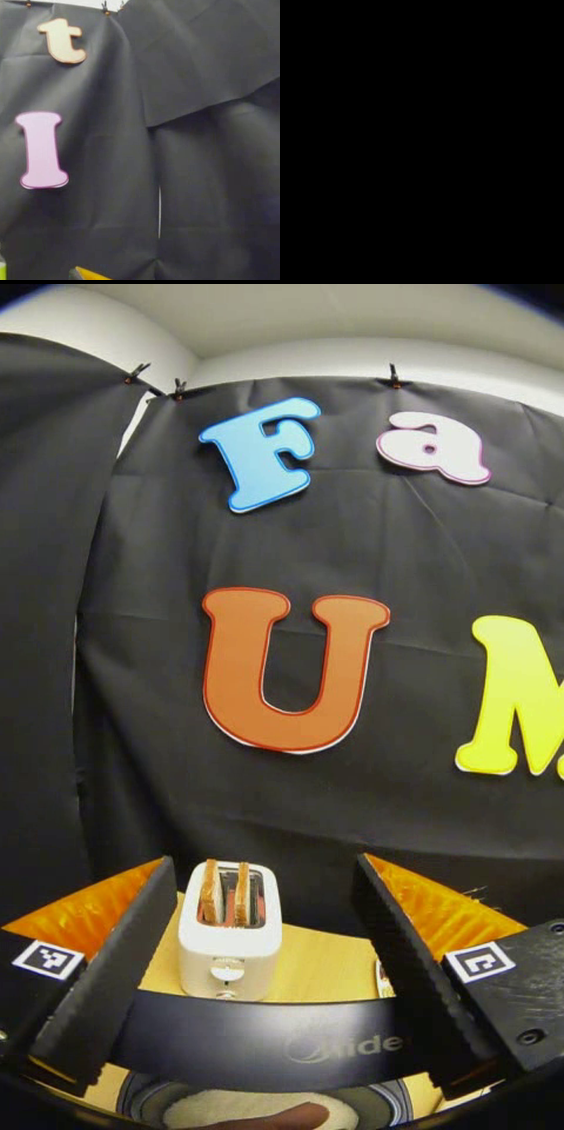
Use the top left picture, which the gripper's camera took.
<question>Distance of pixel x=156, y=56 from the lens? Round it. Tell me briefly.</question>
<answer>Looks like 1.12 meters.</answer>
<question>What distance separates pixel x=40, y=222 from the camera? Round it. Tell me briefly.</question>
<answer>0.80 meters.</answer>
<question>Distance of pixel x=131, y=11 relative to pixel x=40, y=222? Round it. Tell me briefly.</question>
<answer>Around 1.21 meters, point to point.</answer>
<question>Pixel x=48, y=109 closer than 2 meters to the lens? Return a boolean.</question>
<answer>True</answer>
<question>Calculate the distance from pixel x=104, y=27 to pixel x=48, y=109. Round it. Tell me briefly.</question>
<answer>Around 0.62 meters, point to point.</answer>
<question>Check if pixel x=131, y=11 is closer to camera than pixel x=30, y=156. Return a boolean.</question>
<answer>False</answer>
